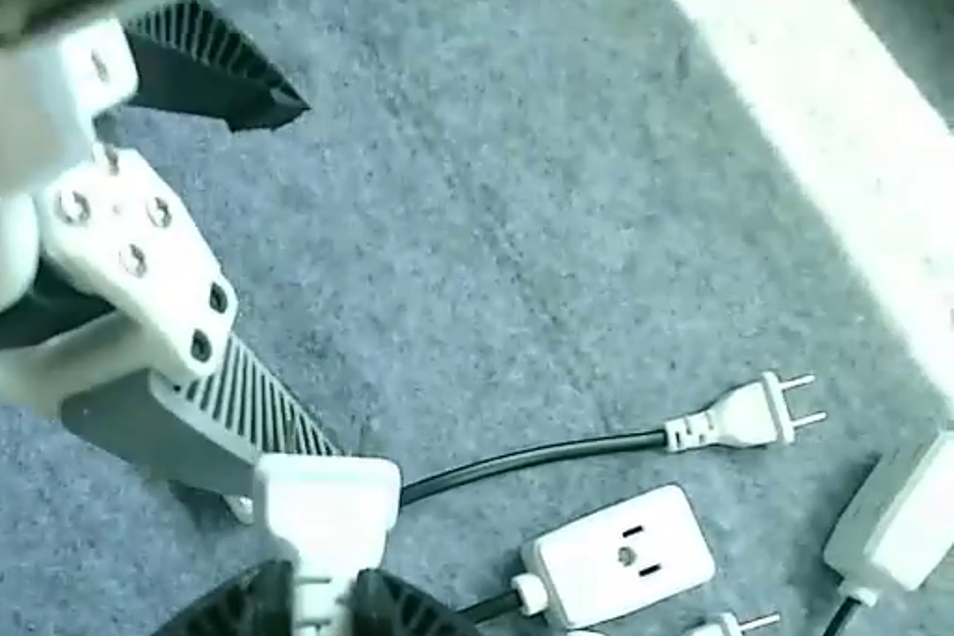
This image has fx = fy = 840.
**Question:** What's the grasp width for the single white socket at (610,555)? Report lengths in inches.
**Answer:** About 1.2 in.

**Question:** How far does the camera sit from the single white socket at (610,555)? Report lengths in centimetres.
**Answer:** About 24.5 cm.

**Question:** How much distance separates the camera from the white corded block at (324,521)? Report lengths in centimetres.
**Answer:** About 12.9 cm.

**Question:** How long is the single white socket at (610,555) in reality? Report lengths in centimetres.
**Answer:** About 5.1 cm.

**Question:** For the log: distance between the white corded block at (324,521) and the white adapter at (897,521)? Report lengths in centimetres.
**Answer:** About 21.0 cm.

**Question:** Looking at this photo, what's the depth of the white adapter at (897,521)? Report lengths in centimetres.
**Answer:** About 25.7 cm.

